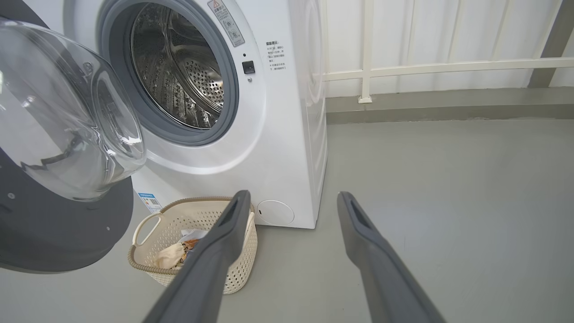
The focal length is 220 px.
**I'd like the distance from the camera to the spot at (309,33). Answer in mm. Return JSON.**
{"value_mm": 470}

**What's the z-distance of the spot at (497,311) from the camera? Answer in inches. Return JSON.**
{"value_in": 15.2}

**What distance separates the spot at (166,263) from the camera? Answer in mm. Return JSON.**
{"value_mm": 515}

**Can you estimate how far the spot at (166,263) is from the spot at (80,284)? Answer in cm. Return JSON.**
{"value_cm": 30.5}

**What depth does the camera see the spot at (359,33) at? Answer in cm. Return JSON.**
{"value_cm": 102.1}

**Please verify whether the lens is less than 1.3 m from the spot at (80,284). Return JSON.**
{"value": true}

